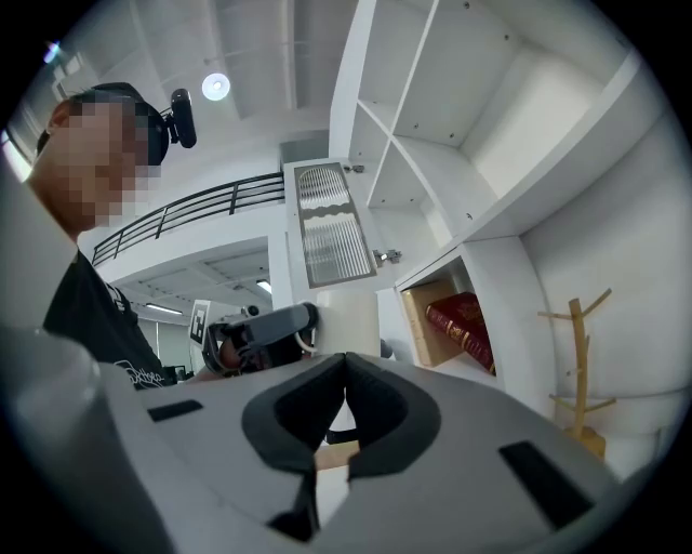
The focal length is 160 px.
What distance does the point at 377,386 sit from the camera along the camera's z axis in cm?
7.2

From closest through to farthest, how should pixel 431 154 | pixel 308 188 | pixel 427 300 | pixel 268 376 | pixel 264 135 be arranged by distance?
pixel 268 376 < pixel 431 154 < pixel 427 300 < pixel 308 188 < pixel 264 135

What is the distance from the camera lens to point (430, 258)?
312 millimetres

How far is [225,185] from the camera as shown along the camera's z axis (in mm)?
2221

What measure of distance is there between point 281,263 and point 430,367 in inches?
64.54

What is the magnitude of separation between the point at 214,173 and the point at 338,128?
2701mm

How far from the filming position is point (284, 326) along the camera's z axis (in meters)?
0.164

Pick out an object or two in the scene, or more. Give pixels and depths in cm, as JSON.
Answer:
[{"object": "cup", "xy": [349, 321], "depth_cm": 18.0}]

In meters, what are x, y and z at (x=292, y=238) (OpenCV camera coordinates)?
(-0.176, -0.117, 0.512)

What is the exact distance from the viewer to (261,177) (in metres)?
2.325

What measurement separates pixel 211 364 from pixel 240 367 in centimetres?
3.6

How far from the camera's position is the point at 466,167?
1.066 feet

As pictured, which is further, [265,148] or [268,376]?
[265,148]

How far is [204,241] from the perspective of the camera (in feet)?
5.405

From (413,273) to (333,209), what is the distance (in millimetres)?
366

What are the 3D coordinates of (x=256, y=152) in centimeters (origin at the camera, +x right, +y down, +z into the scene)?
(-186.3, -254.7, 267.0)

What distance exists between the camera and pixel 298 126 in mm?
2482

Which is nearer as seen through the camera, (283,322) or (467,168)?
(283,322)
